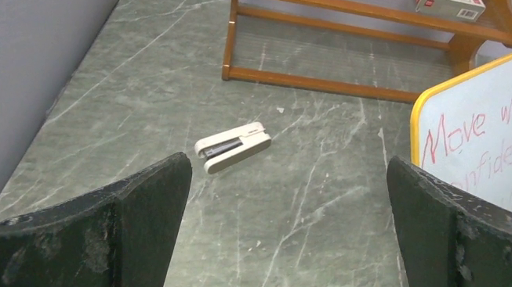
Operator: What is the projected distance from the fingertips to the whiteboard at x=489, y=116 along the approach direction? [cm] A rough figure will do.
Robot: 16 centimetres forward.
Operator: right shift needed to reach the whiteboard?
Robot: yep
